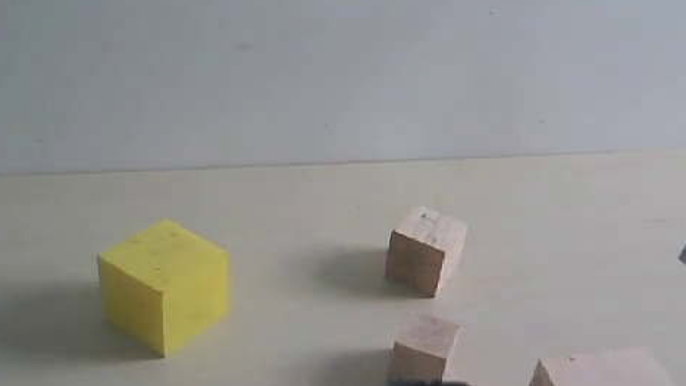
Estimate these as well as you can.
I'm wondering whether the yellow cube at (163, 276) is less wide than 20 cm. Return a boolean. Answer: True
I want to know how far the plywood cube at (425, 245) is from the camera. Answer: 57.7 cm
